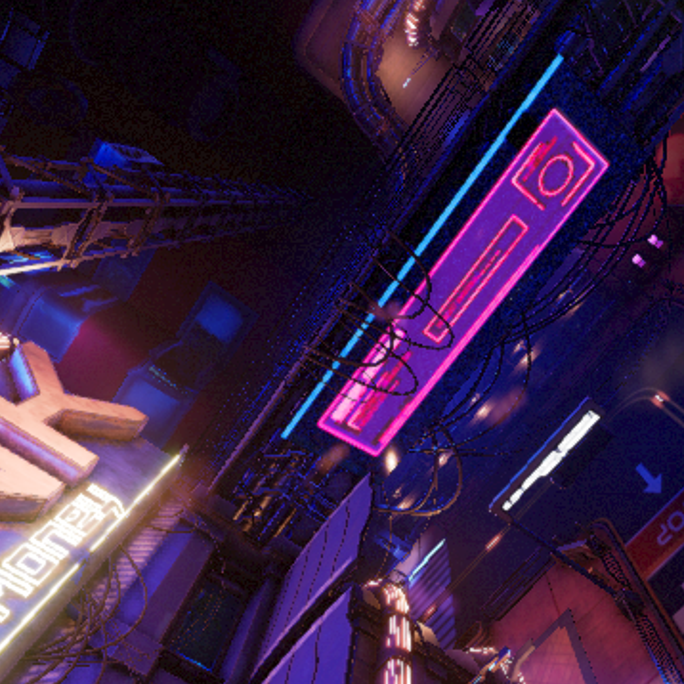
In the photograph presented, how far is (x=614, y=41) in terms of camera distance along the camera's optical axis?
19640 mm

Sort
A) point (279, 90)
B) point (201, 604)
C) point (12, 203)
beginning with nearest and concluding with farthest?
1. point (201, 604)
2. point (12, 203)
3. point (279, 90)

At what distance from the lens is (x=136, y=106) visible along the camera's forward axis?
73.8 metres

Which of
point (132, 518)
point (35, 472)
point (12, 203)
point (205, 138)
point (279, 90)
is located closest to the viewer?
point (35, 472)

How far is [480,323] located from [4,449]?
45.9ft

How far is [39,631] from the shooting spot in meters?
10.2

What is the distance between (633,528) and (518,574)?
20.7ft

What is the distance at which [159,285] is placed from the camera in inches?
2277

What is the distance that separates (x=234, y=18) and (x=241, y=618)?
226 feet

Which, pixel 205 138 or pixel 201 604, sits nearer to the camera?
pixel 201 604

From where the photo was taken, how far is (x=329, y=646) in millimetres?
9315

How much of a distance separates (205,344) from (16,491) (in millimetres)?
47675

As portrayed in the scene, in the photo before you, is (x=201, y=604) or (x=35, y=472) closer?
(x=35, y=472)

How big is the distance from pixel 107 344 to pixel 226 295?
11.2m

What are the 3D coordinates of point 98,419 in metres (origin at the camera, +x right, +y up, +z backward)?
(-5.75, -1.95, -15.21)

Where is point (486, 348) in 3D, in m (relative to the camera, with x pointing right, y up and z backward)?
(5.00, -0.30, -20.81)

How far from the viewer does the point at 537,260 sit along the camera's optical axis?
19846 millimetres

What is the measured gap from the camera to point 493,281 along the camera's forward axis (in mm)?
19910

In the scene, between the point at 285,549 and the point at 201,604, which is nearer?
the point at 201,604

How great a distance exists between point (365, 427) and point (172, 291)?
40.4 metres

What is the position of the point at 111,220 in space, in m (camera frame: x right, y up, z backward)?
(-8.34, 4.24, -24.62)

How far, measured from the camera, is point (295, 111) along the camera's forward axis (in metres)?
68.4

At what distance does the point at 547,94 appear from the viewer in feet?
59.1
